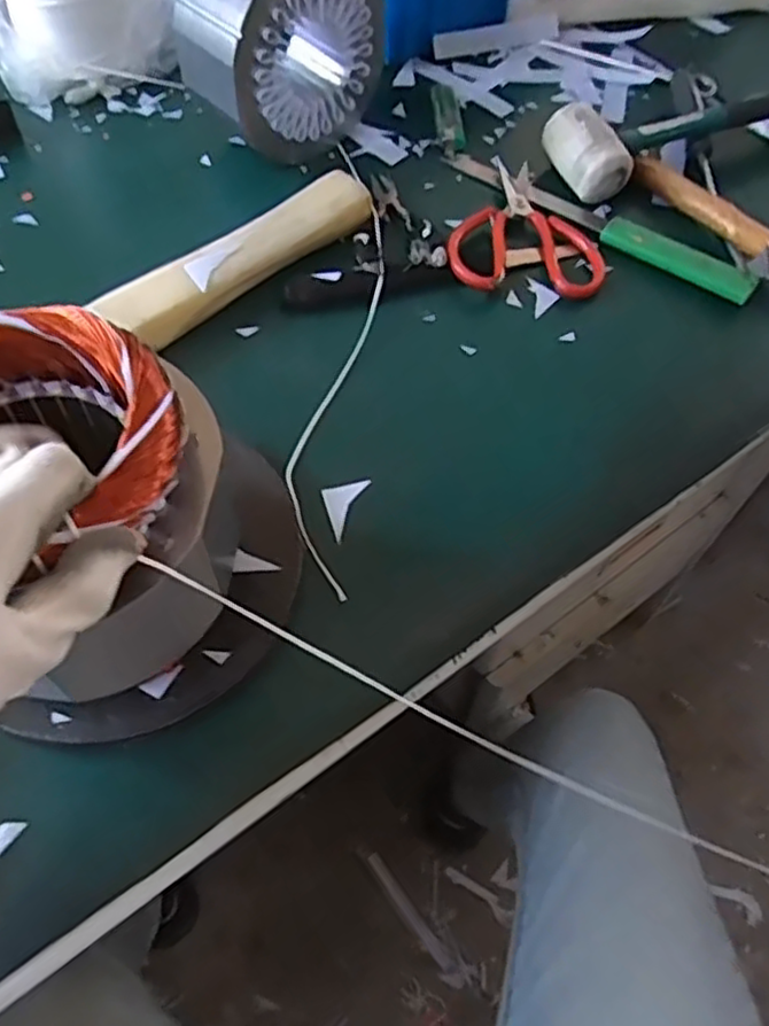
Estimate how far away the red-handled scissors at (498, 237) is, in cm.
57.9
